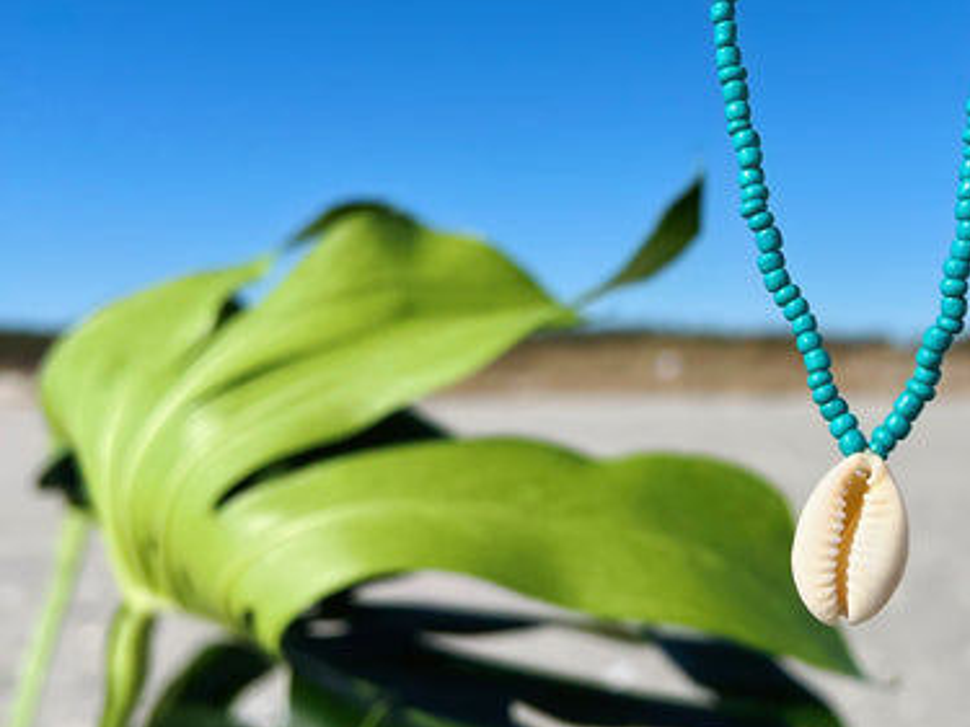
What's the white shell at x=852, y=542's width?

1.3 centimetres

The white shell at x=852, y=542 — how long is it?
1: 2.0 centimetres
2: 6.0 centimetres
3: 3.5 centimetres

1

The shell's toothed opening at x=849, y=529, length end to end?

1.8 centimetres

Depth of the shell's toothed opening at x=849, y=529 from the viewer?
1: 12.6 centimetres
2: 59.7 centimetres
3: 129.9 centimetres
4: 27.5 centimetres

4

